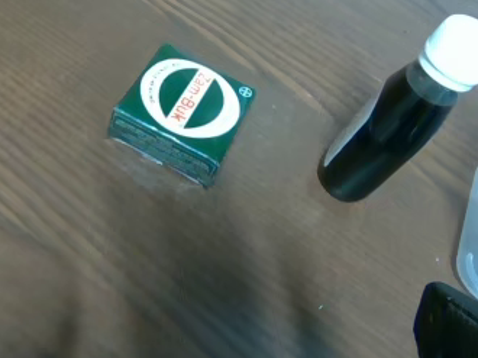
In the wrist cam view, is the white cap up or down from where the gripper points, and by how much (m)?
0.020 m up.

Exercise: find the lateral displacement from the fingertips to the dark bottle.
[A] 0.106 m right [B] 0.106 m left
[A] 0.106 m right

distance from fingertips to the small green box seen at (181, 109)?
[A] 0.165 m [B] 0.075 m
[A] 0.165 m

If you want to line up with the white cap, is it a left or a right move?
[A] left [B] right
[B] right

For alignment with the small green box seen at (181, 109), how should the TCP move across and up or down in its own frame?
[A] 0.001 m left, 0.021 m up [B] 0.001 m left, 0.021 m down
[B] 0.001 m left, 0.021 m down

